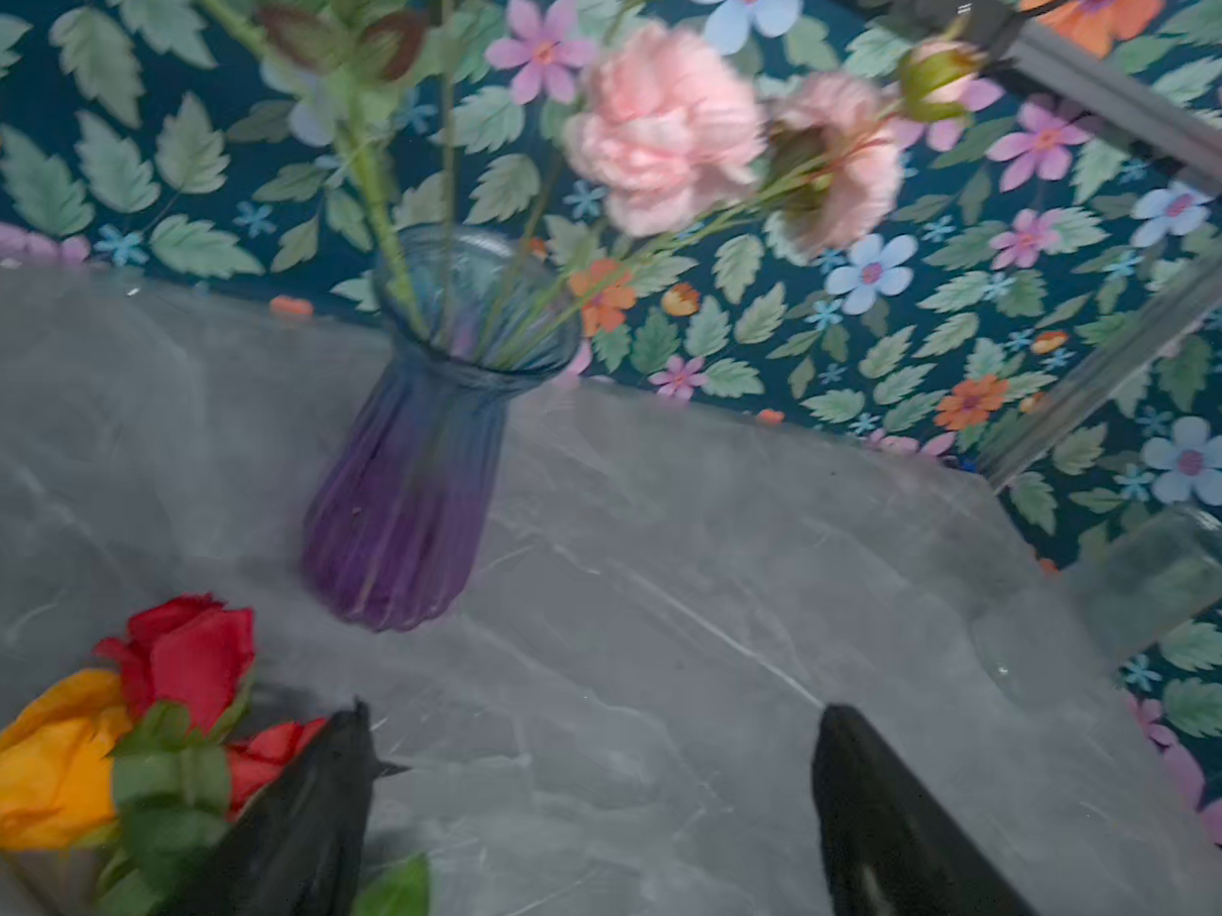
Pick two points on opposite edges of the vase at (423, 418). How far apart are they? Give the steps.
True size ≈ 22.4 cm
Edges: (332, 611), (509, 240)
Apparent size = √((509 − 332)² + (611 − 240)²) = 411 px
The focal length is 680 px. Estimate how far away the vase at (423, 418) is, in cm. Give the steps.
Distance = focal length × true size / apparent size = 680 × 22.4 / 411 = 37.1 cm
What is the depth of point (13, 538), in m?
0.365
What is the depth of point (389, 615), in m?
0.392
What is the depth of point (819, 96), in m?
0.286
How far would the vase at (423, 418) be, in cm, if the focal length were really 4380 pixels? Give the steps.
Distance = focal length × true size / apparent size = 4380 × 22.4 / 411 = 238.7 cm
